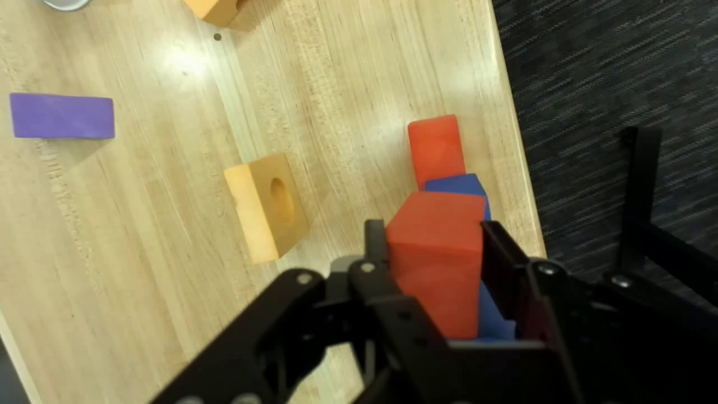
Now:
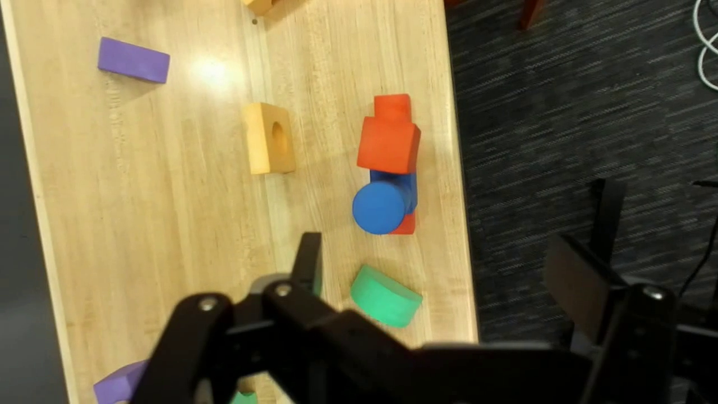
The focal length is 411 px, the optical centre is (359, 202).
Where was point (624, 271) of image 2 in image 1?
[663, 223]
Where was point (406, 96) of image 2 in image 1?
[452, 119]
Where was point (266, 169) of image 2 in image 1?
[272, 255]
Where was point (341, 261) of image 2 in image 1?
hidden
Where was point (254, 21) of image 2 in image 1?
[217, 36]
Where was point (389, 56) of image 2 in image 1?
[415, 60]
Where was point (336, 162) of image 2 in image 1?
[363, 213]
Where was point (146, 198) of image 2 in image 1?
[122, 286]
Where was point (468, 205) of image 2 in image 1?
hidden
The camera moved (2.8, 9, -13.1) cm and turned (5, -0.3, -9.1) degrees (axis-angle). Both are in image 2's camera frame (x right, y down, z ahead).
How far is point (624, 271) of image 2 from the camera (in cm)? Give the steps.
Match in image 1: (663, 223)
Lens distortion: small
With the camera's turn undone = (663, 223) rotated by (-5, 0.3, 9.1) degrees = (660, 308)
Shift in y = 308 − 271 = 37 px
Pixels from centre = 308 − 202 = 106 px
Depth = (focal length × move down − pixels from centre × move ahead) ÷ shift = (411 × 9 − 106 × (-13.1)) ÷ 37 = (3699 − (-1388.6)) ÷ 37 = 5087.6 ÷ 37 = 137.5 cm
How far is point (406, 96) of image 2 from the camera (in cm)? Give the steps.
Match in image 1: (452, 119)
Lens distortion: small
With the camera's turn undone = (452, 119) rotated by (-5, 0.3, 9.1) degrees = (462, 171)
Shift in y = 171 − 96 = 75 px
Pixels from centre = 171 − 202 = -31 px
Depth = (focal length × move down − pixels from centre × move ahead) ÷ shift = (411 × 9 − (-31) × (-13.1)) ÷ 75 = (3699 − 406.1) ÷ 75 = 3292.9 ÷ 75 = 43.9 cm
